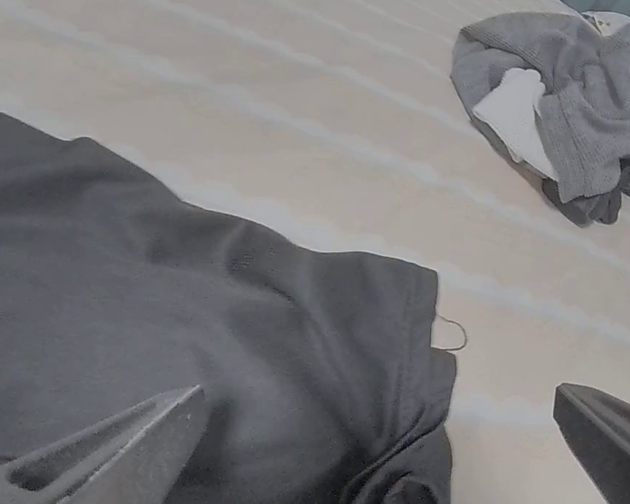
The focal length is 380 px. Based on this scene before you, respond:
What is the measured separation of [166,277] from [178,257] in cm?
1.1

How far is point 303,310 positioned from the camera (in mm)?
164

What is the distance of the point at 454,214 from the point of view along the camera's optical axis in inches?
9.79

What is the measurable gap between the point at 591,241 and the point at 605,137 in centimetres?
9.7

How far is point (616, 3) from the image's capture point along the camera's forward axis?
979 millimetres

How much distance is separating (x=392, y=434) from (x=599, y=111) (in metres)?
0.30

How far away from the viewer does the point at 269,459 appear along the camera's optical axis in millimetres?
138

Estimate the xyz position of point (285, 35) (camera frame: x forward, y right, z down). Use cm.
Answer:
(28.9, -2.9, -17.9)

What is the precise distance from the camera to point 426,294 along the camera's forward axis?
18.6 centimetres

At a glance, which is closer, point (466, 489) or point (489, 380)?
point (466, 489)

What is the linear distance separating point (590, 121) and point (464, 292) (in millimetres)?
186

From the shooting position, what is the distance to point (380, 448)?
15.0 cm

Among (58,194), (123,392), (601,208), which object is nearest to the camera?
(123,392)

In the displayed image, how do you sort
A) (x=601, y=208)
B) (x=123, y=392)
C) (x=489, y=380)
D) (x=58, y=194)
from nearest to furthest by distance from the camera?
(x=123, y=392), (x=58, y=194), (x=489, y=380), (x=601, y=208)

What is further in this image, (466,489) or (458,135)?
(458,135)

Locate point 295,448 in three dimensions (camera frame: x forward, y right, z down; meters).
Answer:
(0.141, -0.009, 0.076)

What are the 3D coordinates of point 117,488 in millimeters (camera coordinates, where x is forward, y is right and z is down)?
(69, -41, 48)

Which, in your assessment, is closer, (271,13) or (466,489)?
(466,489)

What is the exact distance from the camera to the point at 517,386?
0.653 feet

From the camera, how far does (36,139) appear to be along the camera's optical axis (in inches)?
6.68

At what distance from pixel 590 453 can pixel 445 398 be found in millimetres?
99

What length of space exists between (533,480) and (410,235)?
0.526 feet

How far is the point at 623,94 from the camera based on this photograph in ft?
0.79
